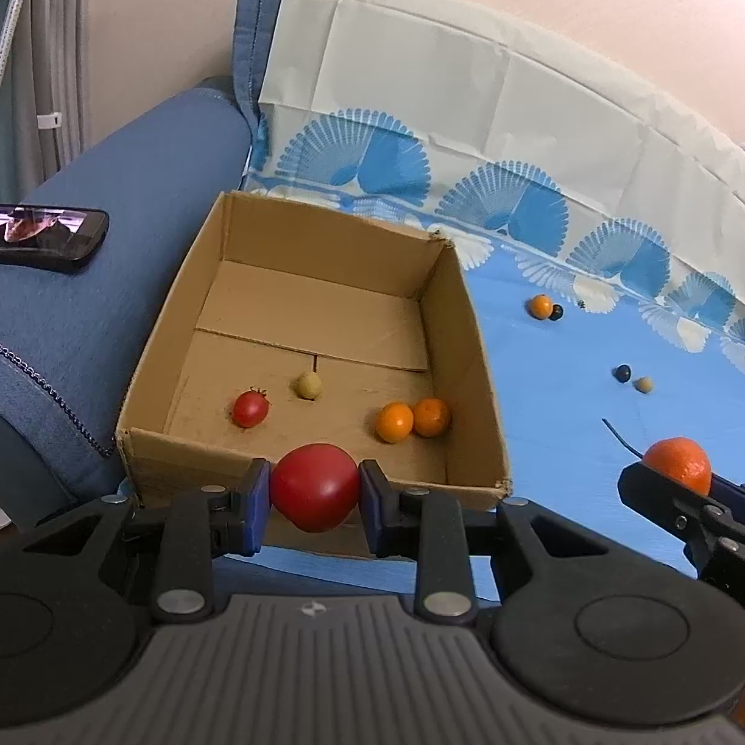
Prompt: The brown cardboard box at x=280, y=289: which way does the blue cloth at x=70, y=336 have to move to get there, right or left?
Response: right

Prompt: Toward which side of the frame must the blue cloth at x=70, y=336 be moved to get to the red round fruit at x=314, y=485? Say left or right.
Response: right

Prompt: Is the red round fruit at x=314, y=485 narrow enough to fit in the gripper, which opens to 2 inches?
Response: yes

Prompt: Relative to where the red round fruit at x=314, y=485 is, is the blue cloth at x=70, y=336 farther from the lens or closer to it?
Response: farther

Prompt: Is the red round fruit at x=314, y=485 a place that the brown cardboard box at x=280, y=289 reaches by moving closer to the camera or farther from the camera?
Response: closer

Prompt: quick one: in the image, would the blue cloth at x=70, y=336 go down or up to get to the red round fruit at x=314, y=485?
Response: down

